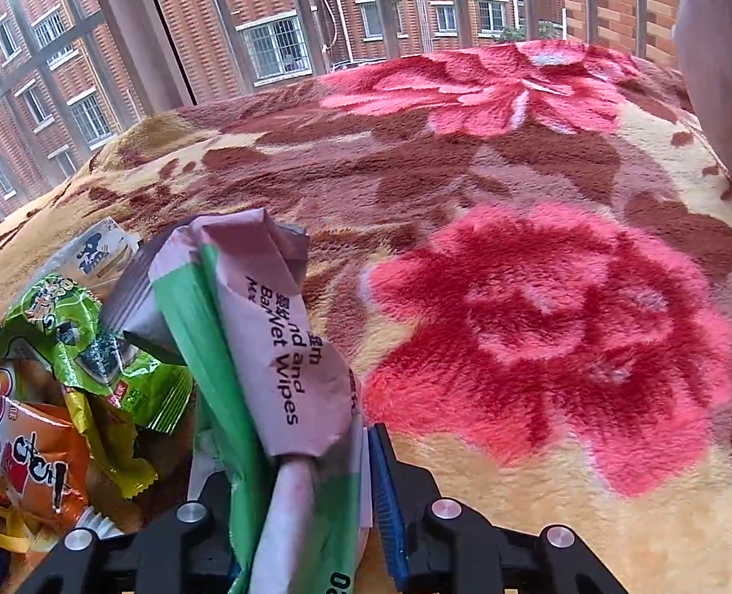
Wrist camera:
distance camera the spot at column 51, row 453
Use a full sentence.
The camera sees the spot at column 51, row 453 at a depth of 106 mm.
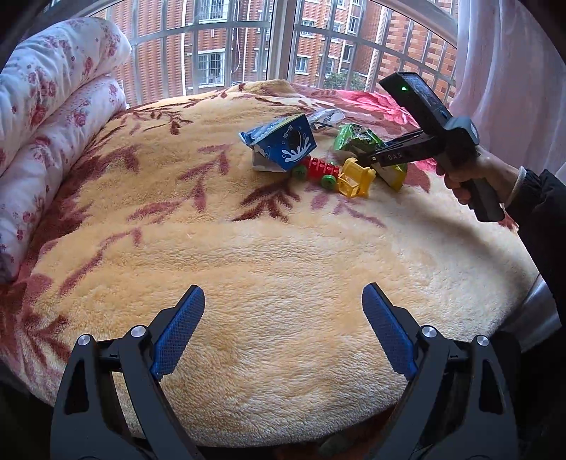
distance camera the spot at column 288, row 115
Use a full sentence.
The camera sees the spot at column 288, row 115 at a depth of 408 mm.
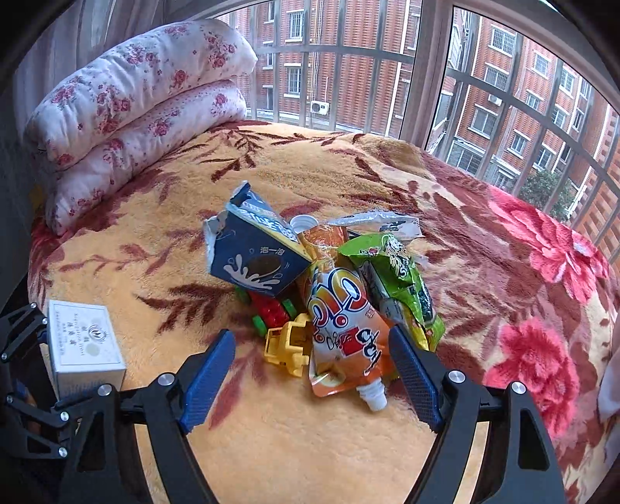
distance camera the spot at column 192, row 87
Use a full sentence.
The camera sees the spot at column 192, row 87 at a depth of 374 mm.
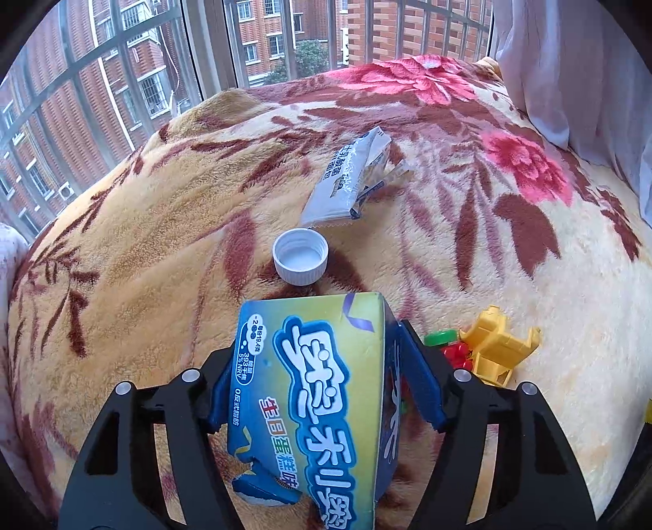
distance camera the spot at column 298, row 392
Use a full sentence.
The camera sees the spot at column 298, row 392 at a depth of 68 mm.
